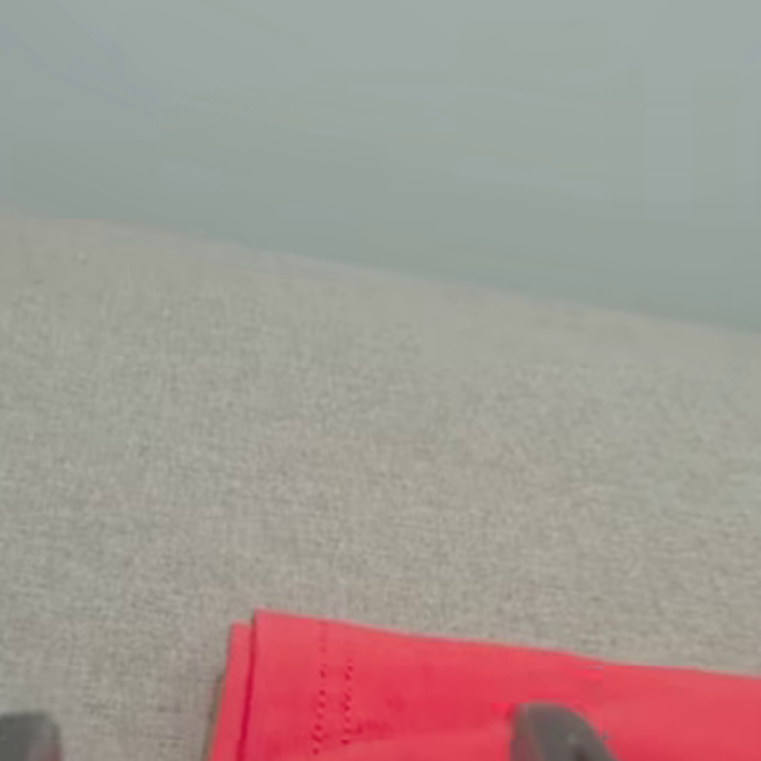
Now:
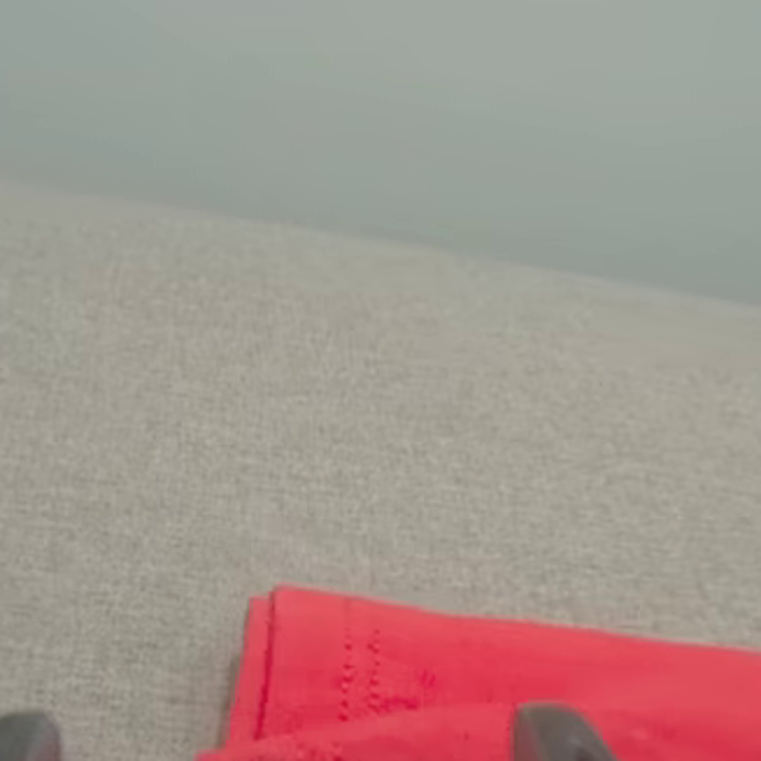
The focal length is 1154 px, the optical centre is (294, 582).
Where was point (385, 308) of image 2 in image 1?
[367, 335]
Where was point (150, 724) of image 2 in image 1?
[140, 731]
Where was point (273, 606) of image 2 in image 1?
[255, 631]
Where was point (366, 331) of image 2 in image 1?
[349, 358]
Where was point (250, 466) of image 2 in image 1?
[236, 488]
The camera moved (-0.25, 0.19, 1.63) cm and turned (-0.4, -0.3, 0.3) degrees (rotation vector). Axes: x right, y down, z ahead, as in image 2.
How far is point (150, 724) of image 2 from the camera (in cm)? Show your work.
Match in image 1: (140, 731)
Lens distortion: small
Corrected for the turn = (140, 731) rotated by (0.4, 0.3, -0.3) degrees = (147, 724)
Disparity in x = 147 − 150 = -3 px, too small to triangulate
Depth ≈ 19.3 cm
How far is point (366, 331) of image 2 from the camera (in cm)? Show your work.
Match in image 1: (349, 358)
Lens distortion: small
Corrected for the turn = (349, 358) rotated by (0.4, 0.3, -0.3) degrees = (354, 349)
Disparity in y = 349 − 331 = 18 px
Pixels from centre = 349 − 582 = -233 px
Depth = (focal length × move down − pixels from centre × move ahead) / disparity = (1154 × 0.19 − (-233) × 1.63) / 18 = (219.26 − (-379.79)) / 18 = 599.05 / 18 = 33.3 cm
